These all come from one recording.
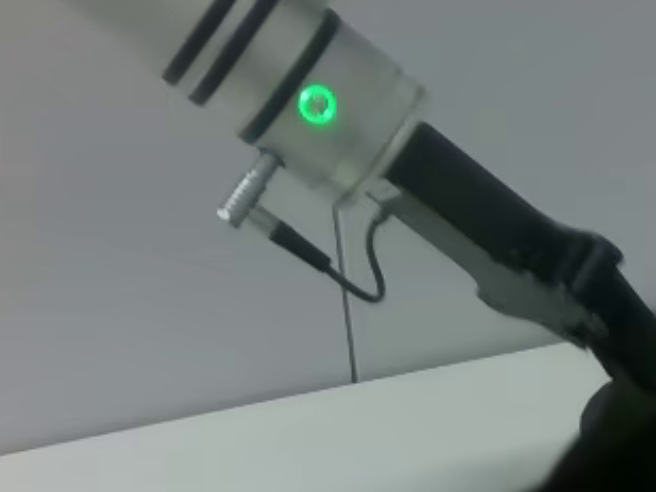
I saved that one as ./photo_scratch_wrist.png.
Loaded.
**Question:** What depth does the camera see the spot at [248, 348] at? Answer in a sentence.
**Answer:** Along the camera's viewing axis, the spot at [248, 348] is 828 millimetres out.

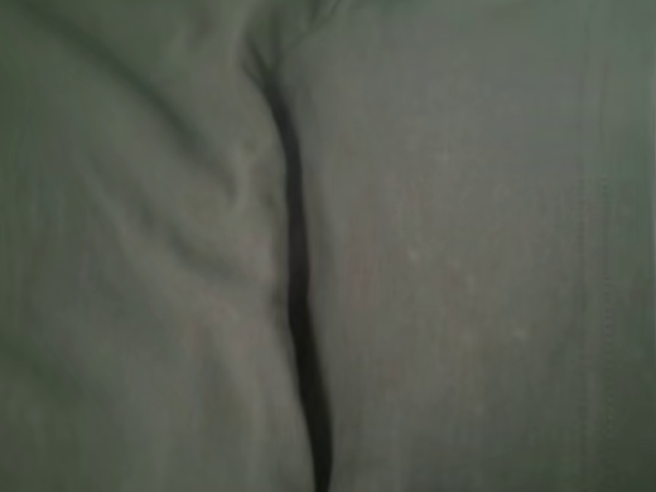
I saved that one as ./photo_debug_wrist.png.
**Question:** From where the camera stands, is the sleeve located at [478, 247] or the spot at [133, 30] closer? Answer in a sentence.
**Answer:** Of the sleeve located at [478, 247] and the spot at [133, 30], the lower depth value goes to the sleeve located at [478, 247].

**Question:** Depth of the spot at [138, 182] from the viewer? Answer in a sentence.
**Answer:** The depth of the spot at [138, 182] is 269 millimetres.

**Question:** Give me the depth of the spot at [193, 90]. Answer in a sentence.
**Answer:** Relative to the camera, the spot at [193, 90] sits at a depth of 271 millimetres.

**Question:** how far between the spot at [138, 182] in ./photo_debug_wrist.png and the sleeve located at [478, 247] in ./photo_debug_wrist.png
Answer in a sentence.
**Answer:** Measured in 3D, the distance from the spot at [138, 182] in ./photo_debug_wrist.png to the sleeve located at [478, 247] in ./photo_debug_wrist.png is 122 millimetres.

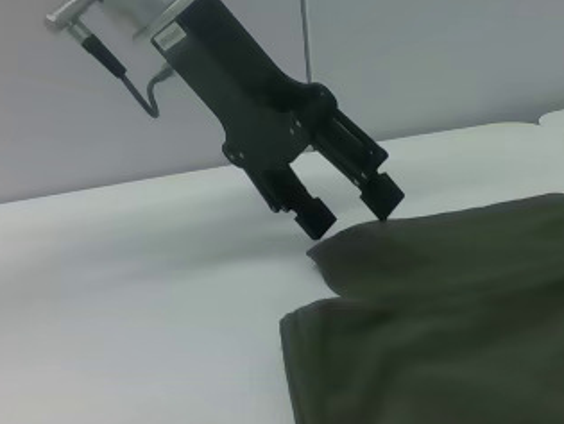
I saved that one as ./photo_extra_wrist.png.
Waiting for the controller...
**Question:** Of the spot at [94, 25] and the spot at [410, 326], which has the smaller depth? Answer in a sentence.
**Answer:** Looking at the spot at [94, 25] and the spot at [410, 326], what sits nearer the lens is the spot at [410, 326].

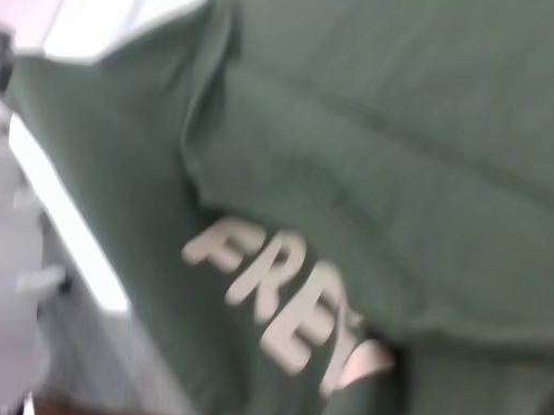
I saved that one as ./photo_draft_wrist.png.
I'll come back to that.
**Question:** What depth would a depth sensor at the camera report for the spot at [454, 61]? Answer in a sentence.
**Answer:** The estimated depth of the spot at [454, 61] from the camera is 333 millimetres.

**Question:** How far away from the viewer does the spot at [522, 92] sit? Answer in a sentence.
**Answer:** The spot at [522, 92] is at a depth of 299 millimetres.

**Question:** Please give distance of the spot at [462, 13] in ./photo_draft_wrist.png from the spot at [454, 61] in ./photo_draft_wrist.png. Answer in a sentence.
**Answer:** The actual distance between the spot at [462, 13] in ./photo_draft_wrist.png and the spot at [454, 61] in ./photo_draft_wrist.png is close to 27 millimetres.

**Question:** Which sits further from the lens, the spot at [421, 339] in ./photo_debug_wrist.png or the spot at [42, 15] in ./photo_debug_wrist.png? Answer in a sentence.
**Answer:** Of the spot at [42, 15] in ./photo_debug_wrist.png and the spot at [421, 339] in ./photo_debug_wrist.png, the one farther from the camera is the spot at [42, 15] in ./photo_debug_wrist.png.

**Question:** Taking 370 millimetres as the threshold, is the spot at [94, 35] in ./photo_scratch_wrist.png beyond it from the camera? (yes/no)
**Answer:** Yes

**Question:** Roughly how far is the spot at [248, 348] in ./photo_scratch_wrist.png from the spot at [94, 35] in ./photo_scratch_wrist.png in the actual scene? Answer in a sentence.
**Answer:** The spot at [248, 348] in ./photo_scratch_wrist.png and the spot at [94, 35] in ./photo_scratch_wrist.png sit about 213 millimetres from each other.

